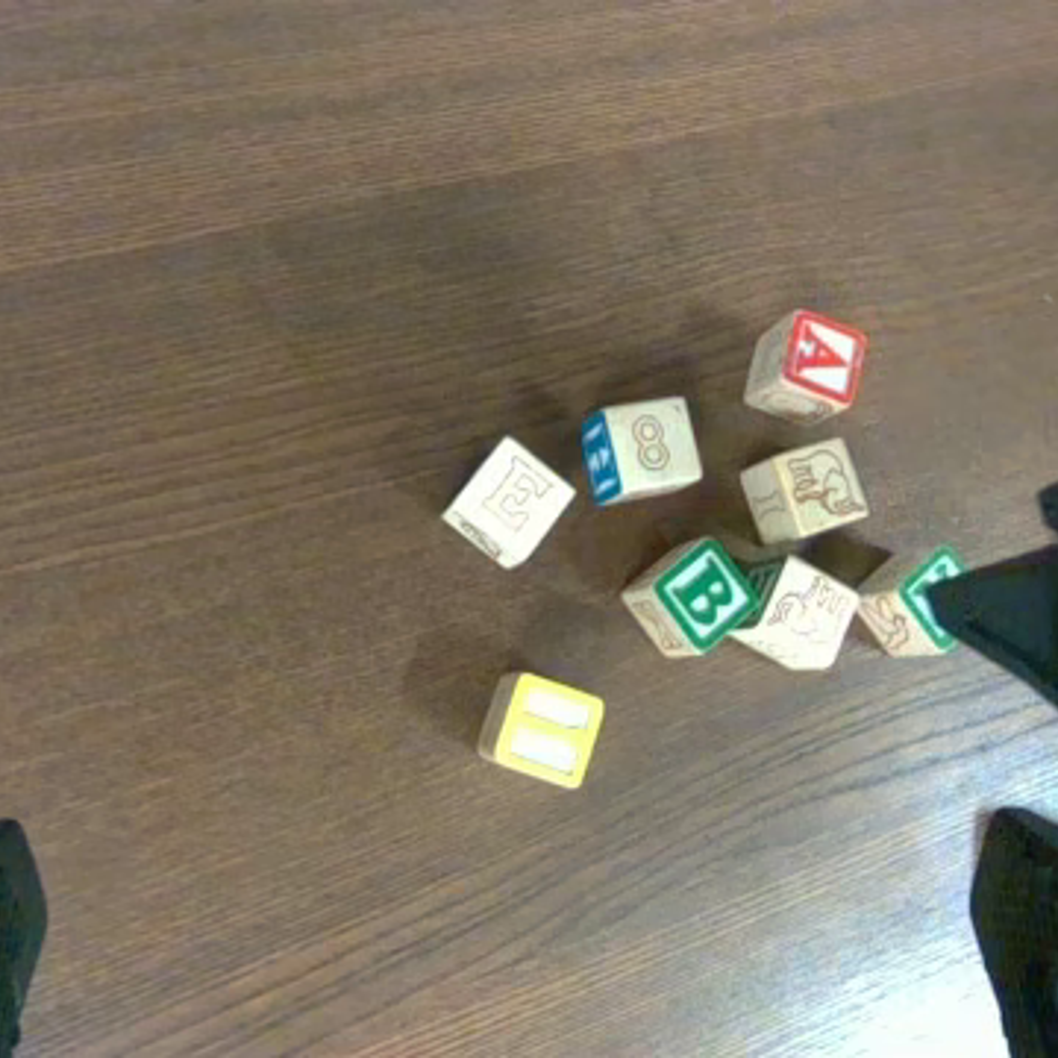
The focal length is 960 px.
Prompt: Viewed from the camera, which direction does the yellow-faced cube located at (542, 727) move if it trades places with the red-and-white cube located at (809, 362): right or left?
Response: Right.

Prompt: Reading this photo right to left, which comes first, the yellow-faced cube located at (542, 727) or the red-and-white cube located at (809, 362)?
Response: The red-and-white cube.

Prompt: Taking image rows numbered from the bottom, is the row of the yellow-faced cube located at (542, 727) minus the row of the red-and-white cube located at (809, 362) positive or negative?
Response: Negative.

Prompt: If the screen darkens row by row starting at the top, which of the yellow-faced cube located at (542, 727) or the red-and-white cube located at (809, 362) goes dark first?
Response: The red-and-white cube.

